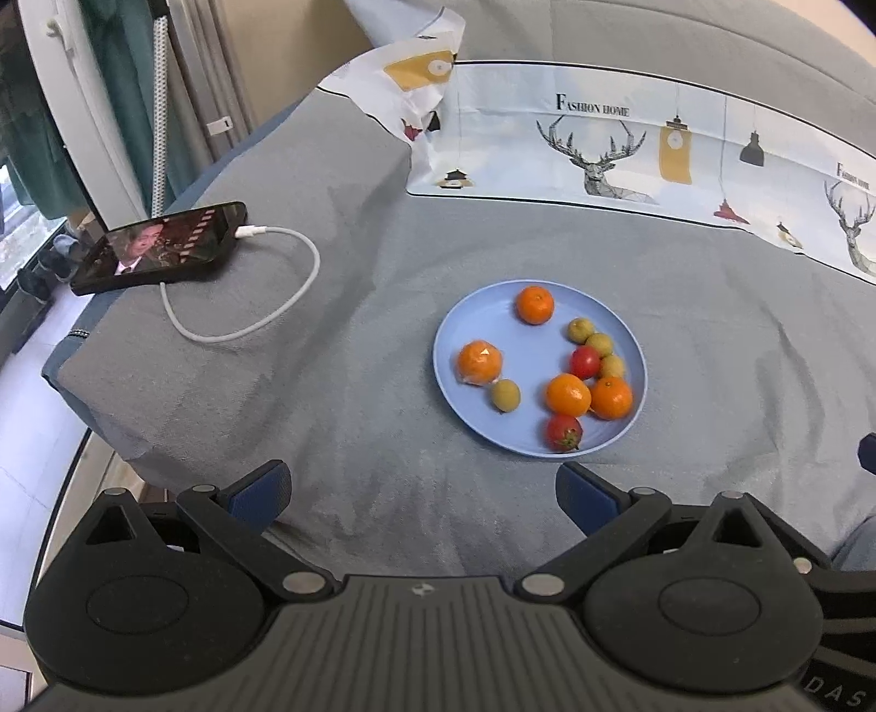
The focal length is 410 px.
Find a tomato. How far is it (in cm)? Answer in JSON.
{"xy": [562, 431], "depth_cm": 30.4}
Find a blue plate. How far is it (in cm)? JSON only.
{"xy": [482, 328], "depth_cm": 39.6}
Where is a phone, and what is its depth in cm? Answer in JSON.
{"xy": [159, 246], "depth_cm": 24.9}
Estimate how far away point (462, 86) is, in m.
0.55
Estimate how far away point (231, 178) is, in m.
0.31
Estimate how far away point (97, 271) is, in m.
0.24
